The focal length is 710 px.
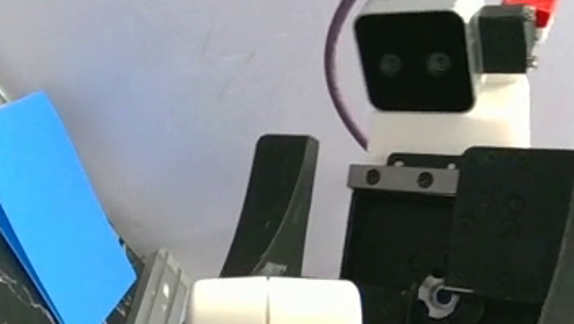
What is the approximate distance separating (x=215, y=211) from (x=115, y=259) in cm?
13.4

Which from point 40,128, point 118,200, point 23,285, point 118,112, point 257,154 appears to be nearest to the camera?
point 257,154

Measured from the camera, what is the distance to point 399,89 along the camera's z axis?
0.878 ft

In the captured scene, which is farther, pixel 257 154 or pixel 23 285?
pixel 23 285

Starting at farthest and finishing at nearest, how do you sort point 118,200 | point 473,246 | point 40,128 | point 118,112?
point 118,200
point 118,112
point 40,128
point 473,246

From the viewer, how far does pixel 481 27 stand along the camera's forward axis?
0.247 metres

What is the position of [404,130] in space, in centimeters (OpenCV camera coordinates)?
(4.5, -1.2, 27.1)

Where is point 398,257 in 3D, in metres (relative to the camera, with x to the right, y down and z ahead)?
(0.040, 0.035, 0.256)

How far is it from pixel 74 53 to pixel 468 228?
1.951 feet

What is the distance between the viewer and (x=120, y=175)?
81.1cm

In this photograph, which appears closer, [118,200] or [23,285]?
[23,285]

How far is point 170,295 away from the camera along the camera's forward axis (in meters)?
0.841

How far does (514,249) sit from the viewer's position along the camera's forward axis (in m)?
0.225

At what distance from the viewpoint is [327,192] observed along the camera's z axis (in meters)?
0.813

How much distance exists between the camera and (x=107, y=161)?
2.635 ft

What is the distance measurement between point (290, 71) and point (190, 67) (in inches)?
4.05

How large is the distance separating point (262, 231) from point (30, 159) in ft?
1.626

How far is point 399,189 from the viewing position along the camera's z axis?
255 mm

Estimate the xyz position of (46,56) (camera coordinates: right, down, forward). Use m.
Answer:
(-0.249, -0.108, 0.744)

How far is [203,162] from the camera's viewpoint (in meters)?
0.798

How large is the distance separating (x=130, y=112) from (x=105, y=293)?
0.196 m
